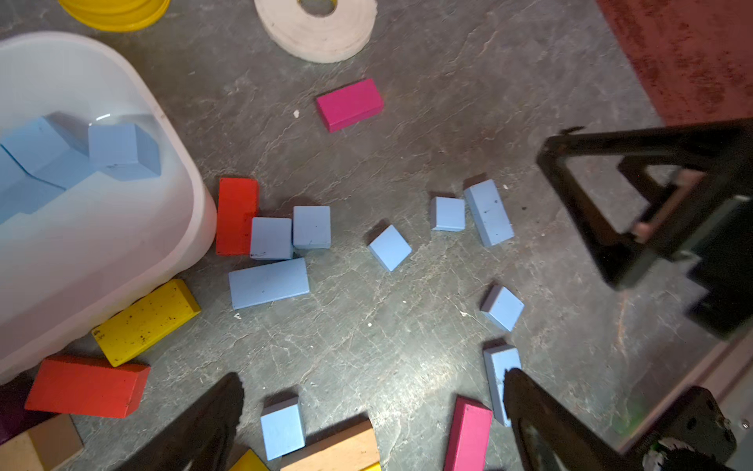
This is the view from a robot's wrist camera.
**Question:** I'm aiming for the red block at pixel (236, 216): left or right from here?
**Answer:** left

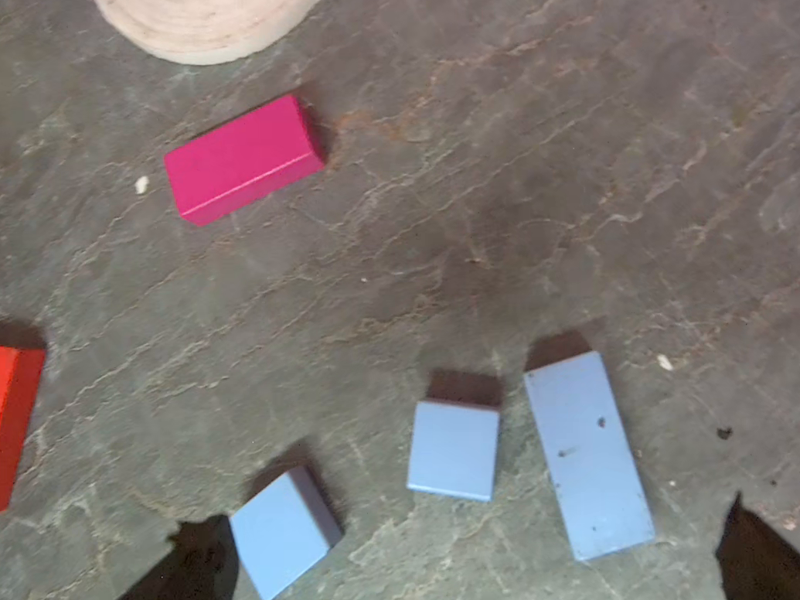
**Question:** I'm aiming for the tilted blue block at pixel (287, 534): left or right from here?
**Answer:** left

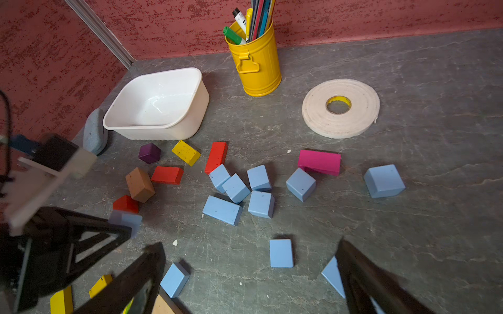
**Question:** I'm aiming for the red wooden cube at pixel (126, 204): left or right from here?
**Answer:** left

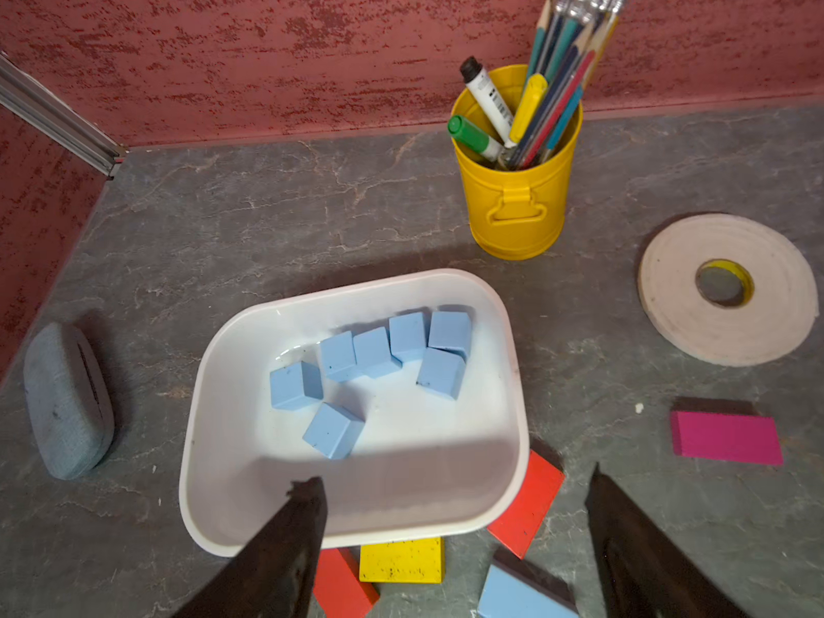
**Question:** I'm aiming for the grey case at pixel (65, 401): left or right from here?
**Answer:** left

